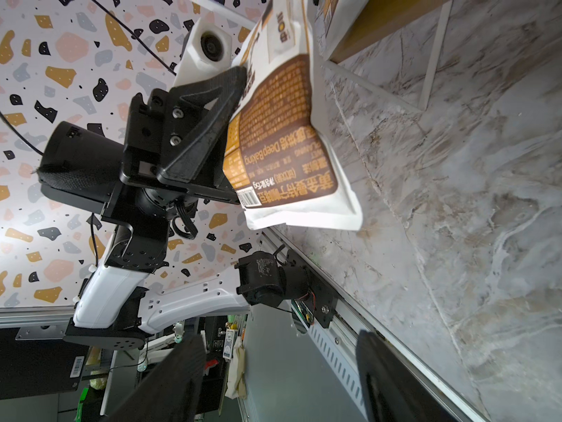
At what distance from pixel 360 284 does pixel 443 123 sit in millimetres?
238

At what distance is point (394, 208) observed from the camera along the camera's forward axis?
0.34m

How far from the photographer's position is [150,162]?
189 millimetres

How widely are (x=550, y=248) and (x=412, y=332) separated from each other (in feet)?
0.52

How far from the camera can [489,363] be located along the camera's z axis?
22.4 centimetres

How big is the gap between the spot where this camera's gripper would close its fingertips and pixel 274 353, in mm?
590

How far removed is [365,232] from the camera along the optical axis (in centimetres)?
38.1

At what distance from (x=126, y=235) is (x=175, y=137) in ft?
0.58

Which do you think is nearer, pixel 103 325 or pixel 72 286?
pixel 103 325

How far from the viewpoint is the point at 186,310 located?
1.343 ft

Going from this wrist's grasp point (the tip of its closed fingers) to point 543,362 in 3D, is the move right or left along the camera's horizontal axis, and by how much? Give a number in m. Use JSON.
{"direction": "right", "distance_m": 0.214}

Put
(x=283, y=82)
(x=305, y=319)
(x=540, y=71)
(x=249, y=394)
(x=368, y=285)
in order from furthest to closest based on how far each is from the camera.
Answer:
(x=249, y=394) > (x=305, y=319) > (x=368, y=285) > (x=540, y=71) > (x=283, y=82)

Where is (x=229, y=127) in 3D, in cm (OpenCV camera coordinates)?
(-3.2, -4.8, 14.4)

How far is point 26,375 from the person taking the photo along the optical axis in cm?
62.5

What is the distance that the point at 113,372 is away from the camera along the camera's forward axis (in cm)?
74.4

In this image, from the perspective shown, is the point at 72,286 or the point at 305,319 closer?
the point at 305,319

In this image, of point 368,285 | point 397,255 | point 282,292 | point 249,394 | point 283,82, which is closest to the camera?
point 283,82

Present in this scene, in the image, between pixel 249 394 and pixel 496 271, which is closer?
pixel 496 271

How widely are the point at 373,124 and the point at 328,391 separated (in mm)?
433

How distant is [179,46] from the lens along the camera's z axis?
0.60m

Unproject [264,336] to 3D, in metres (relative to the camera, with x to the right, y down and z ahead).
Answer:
(-0.047, 0.333, 0.676)

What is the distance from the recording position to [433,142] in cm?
29.8

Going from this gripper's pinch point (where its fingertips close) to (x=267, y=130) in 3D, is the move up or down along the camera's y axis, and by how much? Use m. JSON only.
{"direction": "up", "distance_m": 0.084}

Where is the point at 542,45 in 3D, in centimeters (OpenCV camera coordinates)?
(24.1, -14.2, 21.6)

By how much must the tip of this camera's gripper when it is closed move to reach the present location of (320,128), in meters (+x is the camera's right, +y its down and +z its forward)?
(0.015, -0.080, -0.004)

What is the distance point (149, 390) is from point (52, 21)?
763 mm

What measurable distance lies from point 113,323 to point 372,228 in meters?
0.44
